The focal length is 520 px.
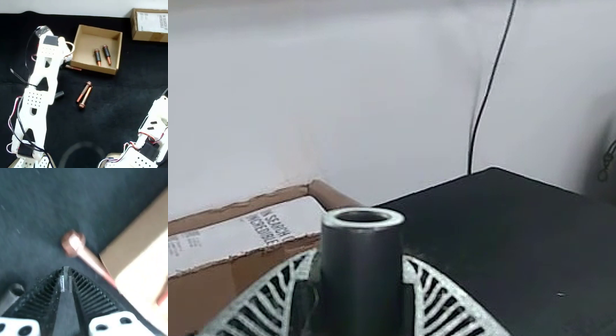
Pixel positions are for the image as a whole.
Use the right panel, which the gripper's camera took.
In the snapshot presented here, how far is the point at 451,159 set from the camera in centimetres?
65.2

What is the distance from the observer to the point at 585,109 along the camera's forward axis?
0.772 meters

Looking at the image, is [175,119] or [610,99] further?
[610,99]

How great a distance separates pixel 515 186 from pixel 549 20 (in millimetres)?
231

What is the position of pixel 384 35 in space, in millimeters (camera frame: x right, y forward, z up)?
(-7, 558, 141)

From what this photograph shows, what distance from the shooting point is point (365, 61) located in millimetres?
553

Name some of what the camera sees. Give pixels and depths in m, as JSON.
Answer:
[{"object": "upright black sleeve", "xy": [363, 292], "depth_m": 0.118}]

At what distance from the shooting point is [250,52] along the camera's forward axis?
484mm

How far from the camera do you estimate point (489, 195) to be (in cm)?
59.9

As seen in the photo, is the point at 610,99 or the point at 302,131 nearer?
the point at 302,131

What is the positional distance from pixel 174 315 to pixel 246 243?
9.1 centimetres

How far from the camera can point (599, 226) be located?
501 millimetres

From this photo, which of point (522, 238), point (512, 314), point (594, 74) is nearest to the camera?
point (512, 314)

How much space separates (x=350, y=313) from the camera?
11.9cm

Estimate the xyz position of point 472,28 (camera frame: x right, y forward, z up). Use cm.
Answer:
(9.4, 62.0, 16.4)

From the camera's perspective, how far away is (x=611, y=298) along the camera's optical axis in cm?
39.2

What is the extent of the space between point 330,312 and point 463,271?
347 mm

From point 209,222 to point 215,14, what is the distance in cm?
19.0
